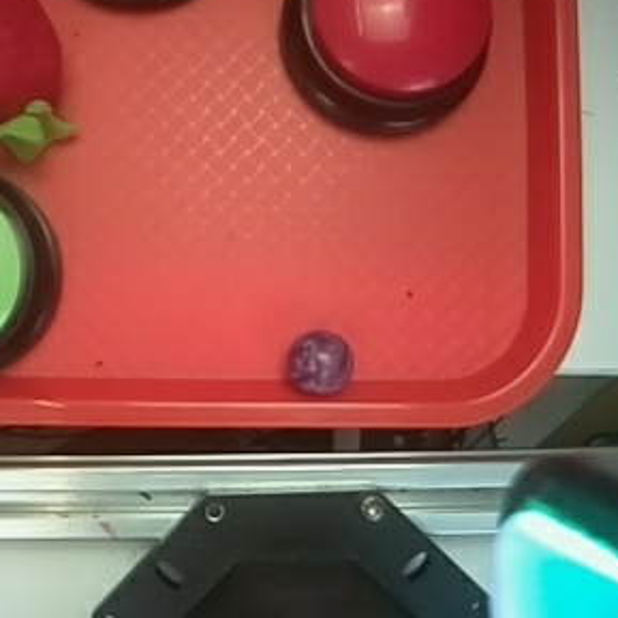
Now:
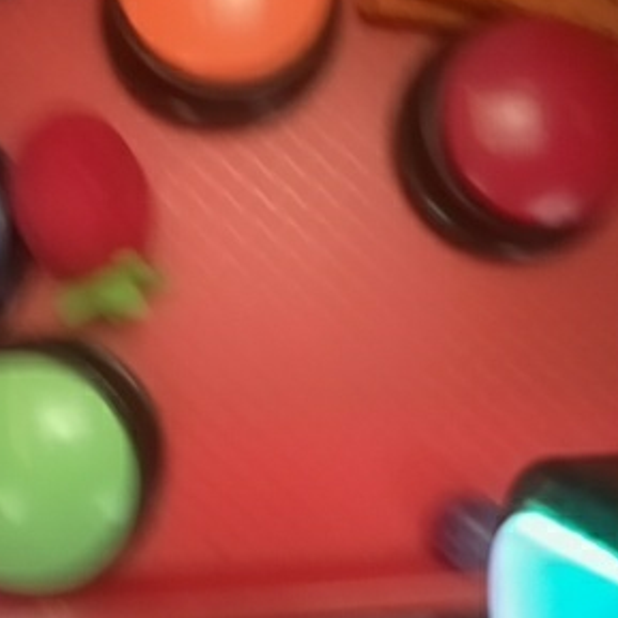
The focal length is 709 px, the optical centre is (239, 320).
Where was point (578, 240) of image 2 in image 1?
[438, 123]
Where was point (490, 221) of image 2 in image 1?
[353, 95]
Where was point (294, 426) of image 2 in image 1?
[177, 268]
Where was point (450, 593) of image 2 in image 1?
[301, 417]
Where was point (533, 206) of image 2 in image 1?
[394, 85]
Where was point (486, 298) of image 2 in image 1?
[355, 170]
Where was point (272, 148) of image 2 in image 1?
[175, 27]
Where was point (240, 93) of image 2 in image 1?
out of view
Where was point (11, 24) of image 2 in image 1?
out of view
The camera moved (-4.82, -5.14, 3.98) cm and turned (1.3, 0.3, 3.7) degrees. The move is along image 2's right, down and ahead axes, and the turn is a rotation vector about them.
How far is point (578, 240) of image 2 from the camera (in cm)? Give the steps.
In image 1: (438, 123)
Lens distortion: small
Without the rotation = (438, 123) rotated by (-1.3, -0.3, -3.7) degrees = (420, 128)
Shift in x = 420 − 578 = -158 px
Pixels from centre = 420 − 239 = 181 px
Depth = (focal length × move right − pixels from centre × move ahead) ÷ shift = (709 × (-4.82) − 181 × 3.98) ÷ (-158) = (-3417.38 − 720.38) ÷ (-158) = -4137.76 ÷ (-158) = 26.2 cm
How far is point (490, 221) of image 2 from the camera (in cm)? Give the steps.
In image 1: (353, 95)
Lens distortion: small
Without the rotation = (353, 95) rotated by (-1.3, -0.3, -3.7) degrees = (334, 106)
Shift in x = 334 − 490 = -156 px
Pixels from centre = 334 − 239 = 95 px
Depth = (focal length × move right − pixels from centre × move ahead) ÷ shift = (709 × (-4.82) − 95 × 3.98) ÷ (-156) = (-3417.38 − 378.1) ÷ (-156) = -3795.48 ÷ (-156) = 24.3 cm
